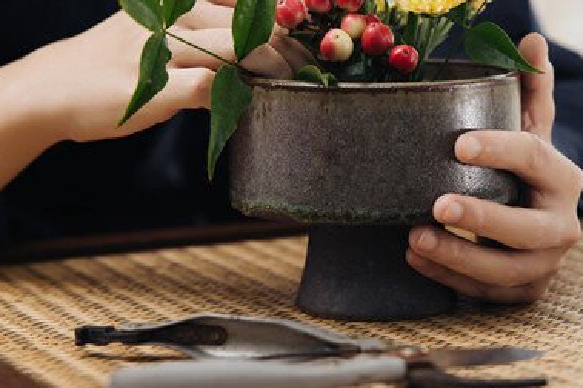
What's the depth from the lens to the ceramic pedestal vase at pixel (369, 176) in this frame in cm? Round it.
91
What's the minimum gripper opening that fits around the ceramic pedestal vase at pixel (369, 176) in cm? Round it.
12
